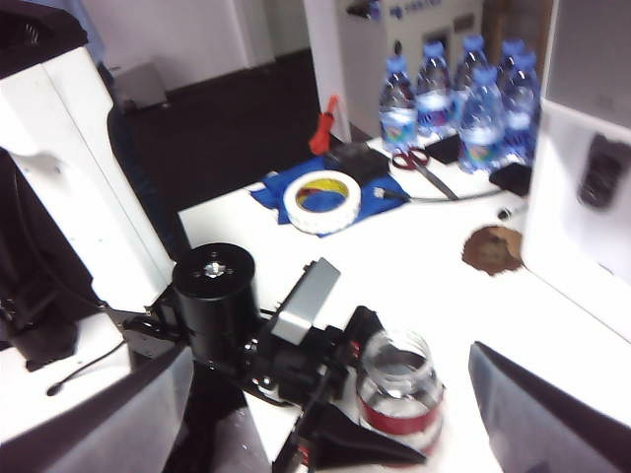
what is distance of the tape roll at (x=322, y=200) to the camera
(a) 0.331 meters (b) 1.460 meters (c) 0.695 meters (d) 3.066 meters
(c) 0.695 meters
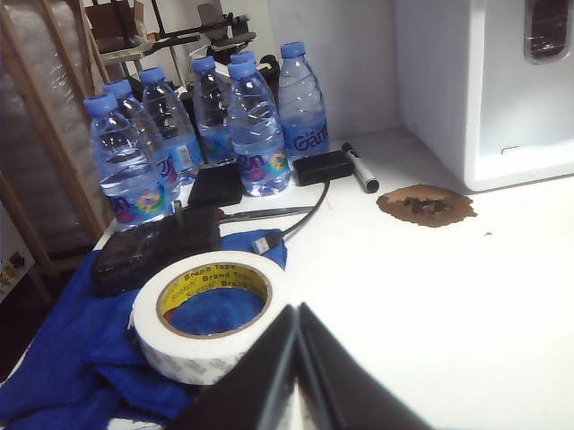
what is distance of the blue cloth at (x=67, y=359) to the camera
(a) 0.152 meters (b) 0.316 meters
(b) 0.316 meters
